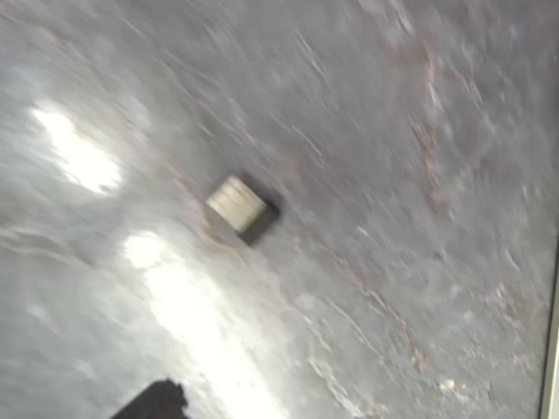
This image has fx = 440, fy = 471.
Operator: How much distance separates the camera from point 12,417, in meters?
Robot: 0.174
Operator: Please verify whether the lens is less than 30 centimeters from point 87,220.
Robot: Yes
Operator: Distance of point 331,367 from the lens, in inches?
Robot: 6.7
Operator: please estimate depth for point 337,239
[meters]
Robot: 0.157
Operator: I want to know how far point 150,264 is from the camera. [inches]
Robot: 6.3
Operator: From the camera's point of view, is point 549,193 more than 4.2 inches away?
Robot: Yes
